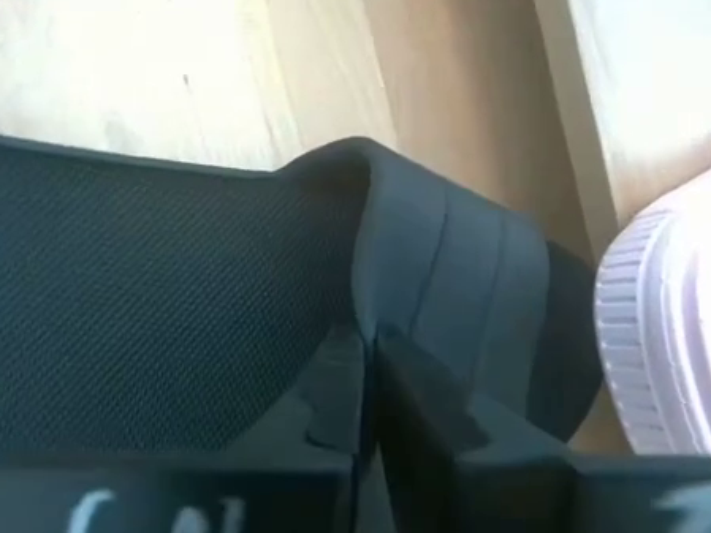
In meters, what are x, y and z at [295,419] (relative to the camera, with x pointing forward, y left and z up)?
(0.064, 0.008, -0.019)

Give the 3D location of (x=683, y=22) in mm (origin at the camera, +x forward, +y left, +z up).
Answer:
(185, -112, 84)

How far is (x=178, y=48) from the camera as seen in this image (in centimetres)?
14.6

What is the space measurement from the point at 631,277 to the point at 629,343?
0.69 inches

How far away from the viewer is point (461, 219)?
0.12 metres

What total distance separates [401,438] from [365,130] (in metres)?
0.12

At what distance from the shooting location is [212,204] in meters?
0.12

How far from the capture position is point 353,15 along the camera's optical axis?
174mm

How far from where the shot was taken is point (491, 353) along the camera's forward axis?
13.1cm

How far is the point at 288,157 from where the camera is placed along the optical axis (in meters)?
0.16

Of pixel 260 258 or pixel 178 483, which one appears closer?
pixel 178 483

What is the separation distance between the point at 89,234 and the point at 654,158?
6.71 inches

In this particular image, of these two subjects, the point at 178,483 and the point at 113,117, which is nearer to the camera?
the point at 178,483

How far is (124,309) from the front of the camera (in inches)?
4.32

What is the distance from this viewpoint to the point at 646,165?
17.3 centimetres

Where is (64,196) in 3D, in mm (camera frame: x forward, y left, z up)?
(109, 64, 15)

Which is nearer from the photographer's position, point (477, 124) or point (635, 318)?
point (635, 318)

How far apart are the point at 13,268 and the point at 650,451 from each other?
16.3cm

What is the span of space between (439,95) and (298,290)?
0.10m

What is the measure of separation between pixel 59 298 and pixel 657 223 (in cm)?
15.0

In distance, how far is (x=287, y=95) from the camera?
0.16m

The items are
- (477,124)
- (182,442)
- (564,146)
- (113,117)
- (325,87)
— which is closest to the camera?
(182,442)

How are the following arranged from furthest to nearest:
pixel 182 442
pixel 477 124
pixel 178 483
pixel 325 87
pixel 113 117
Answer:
pixel 477 124 → pixel 325 87 → pixel 113 117 → pixel 182 442 → pixel 178 483
